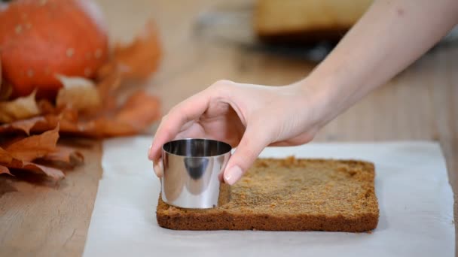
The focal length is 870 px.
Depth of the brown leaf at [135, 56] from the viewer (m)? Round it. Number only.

1.06

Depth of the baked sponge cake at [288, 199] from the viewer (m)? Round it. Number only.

0.68

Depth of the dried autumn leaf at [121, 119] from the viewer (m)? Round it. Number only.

0.89

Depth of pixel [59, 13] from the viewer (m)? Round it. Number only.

0.91

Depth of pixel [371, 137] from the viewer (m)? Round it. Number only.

0.86

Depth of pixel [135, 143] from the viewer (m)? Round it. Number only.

0.84

